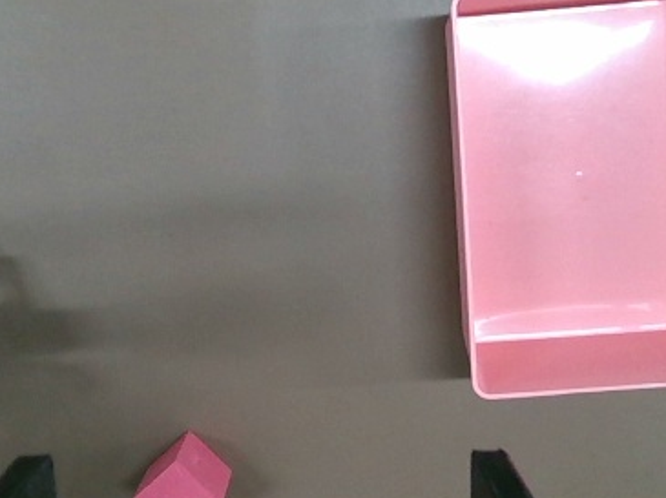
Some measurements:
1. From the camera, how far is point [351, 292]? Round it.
66 centimeters
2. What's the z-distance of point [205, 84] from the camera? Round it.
62 centimeters
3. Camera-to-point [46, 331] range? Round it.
68 centimeters
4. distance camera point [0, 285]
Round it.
67 centimeters
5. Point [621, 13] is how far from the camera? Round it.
60 centimeters
